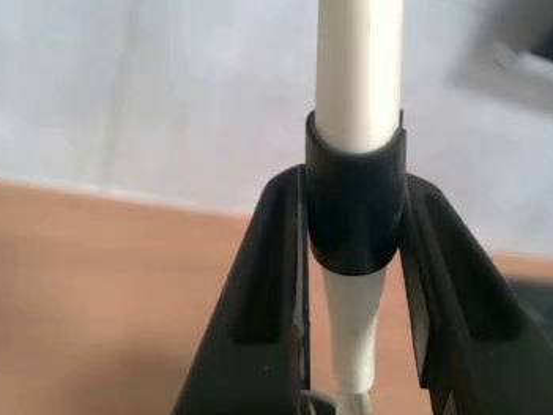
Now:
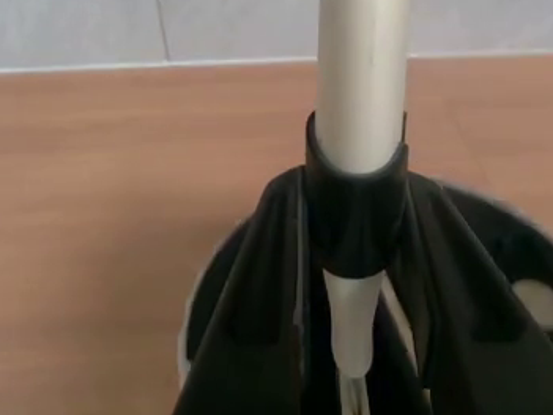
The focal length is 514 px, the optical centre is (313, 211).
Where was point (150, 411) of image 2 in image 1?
out of view
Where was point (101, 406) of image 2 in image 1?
out of view
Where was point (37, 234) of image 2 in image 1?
out of view
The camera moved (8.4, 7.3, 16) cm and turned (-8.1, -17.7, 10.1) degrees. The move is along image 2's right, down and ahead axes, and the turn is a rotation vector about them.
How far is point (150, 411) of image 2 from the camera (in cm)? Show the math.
In image 1: out of view, so can't triangulate
Depth by eye ≈ 34.0 cm
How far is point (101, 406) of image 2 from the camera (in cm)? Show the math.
In image 1: out of view, so can't triangulate
Depth by eye ≈ 33.9 cm
